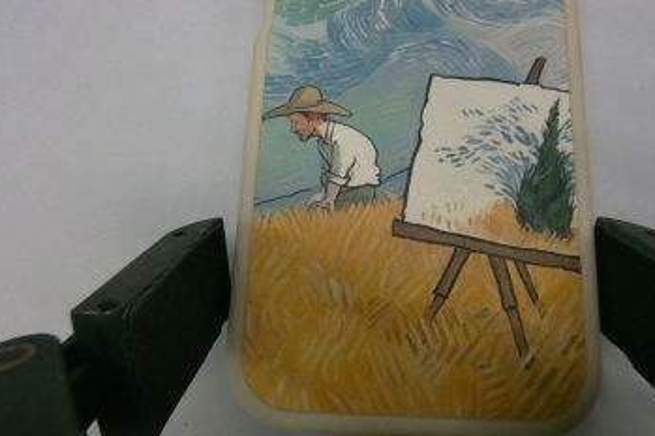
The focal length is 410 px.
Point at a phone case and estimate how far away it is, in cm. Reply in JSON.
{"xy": [413, 126], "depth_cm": 9.6}
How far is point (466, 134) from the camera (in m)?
0.096
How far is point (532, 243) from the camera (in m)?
0.091
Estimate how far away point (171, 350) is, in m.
0.066
